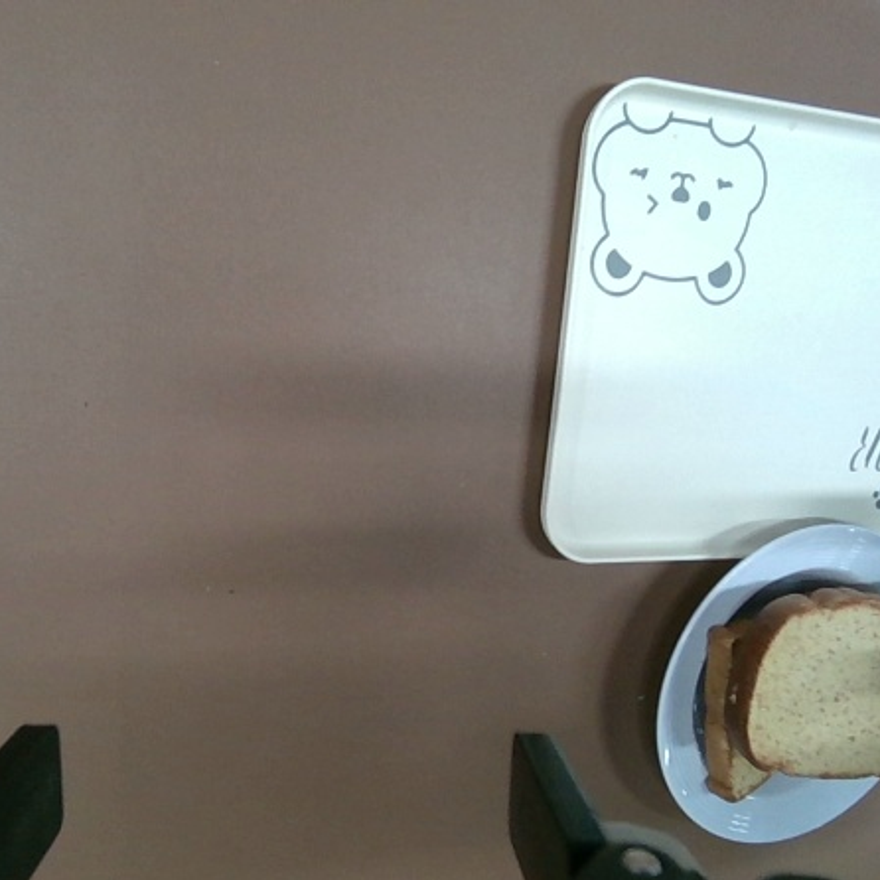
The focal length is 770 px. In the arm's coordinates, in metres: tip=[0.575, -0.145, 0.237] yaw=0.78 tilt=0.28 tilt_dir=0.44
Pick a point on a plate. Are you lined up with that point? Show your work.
Plate: pixel (683, 740)
Spot straight below the gripper: (191, 523)
Gap right in the image: about 0.294 m
Gap up in the image: about -0.160 m
Image right, in the arm's axes = (cos(yaw), sin(yaw)) = (cos(0.78), sin(0.78)) = (0.711, 0.703)
Image up, in the arm's axes = (-sin(yaw), cos(yaw)) = (-0.703, 0.711)
Move = gap right * image right + gap up * image up = 0.294 * (0.711, 0.703) + (-0.160) * (-0.703, 0.711) = (0.322, 0.093) m
Goal = tip + move = (0.575, -0.145) + (0.322, 0.093) = (0.897, -0.052) m
Distance to move = sqrt(0.322^2 + 0.093^2) = 0.335 m
Lined up (within 0.02 m)? 0.335 >= 0.02, so no
